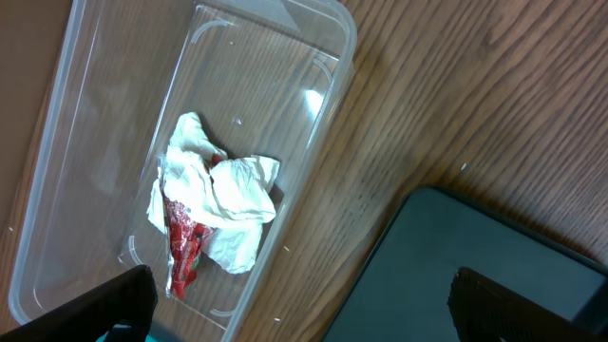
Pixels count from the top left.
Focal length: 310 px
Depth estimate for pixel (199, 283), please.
32.3 cm

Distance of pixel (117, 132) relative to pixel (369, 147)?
23.0 cm

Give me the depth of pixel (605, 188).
21.6 cm

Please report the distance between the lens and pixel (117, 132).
28.5 cm

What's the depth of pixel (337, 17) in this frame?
15.7 cm

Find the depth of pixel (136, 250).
34.2 cm

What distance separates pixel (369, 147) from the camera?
25.8 cm

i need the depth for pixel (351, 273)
27.6 cm

